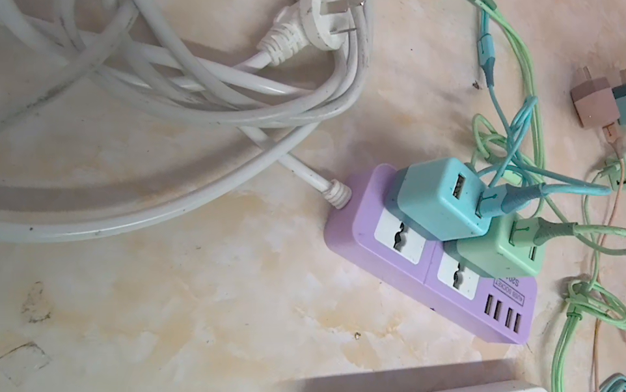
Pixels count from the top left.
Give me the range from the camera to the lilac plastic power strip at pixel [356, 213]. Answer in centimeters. The lilac plastic power strip at pixel [356, 213] is at a depth of 23.4 cm.
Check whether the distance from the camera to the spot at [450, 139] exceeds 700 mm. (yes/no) no
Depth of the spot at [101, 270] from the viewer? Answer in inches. The spot at [101, 270] is at a depth of 8.4 in.
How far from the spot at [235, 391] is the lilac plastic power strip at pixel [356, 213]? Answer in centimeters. The straight-line distance between the lilac plastic power strip at pixel [356, 213] and the spot at [235, 391] is 9.8 cm.
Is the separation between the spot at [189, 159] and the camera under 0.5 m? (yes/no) yes
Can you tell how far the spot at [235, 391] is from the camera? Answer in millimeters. The camera sees the spot at [235, 391] at a depth of 228 mm.
